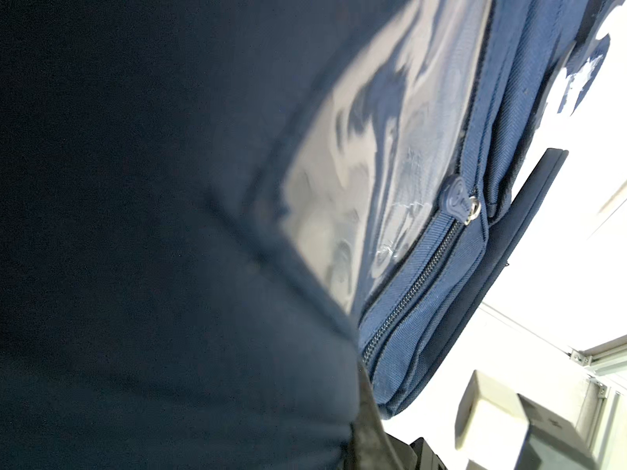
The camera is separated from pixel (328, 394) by 8 cm.
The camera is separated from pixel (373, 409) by 7 cm.
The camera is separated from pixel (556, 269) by 50 cm.
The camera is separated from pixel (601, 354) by 58 cm.
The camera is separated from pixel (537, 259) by 52 cm.
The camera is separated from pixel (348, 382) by 8 cm.
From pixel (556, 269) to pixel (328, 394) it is 66 cm.
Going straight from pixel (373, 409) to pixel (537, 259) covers 64 cm.
